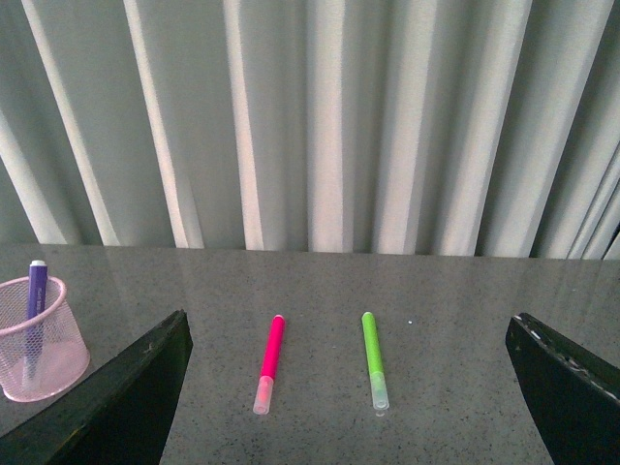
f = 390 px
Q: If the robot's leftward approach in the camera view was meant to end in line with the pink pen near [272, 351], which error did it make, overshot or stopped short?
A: stopped short
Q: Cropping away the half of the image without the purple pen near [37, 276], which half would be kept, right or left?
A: left
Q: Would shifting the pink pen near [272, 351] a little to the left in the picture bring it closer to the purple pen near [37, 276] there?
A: yes
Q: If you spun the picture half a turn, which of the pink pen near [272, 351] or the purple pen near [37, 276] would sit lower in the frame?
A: the purple pen
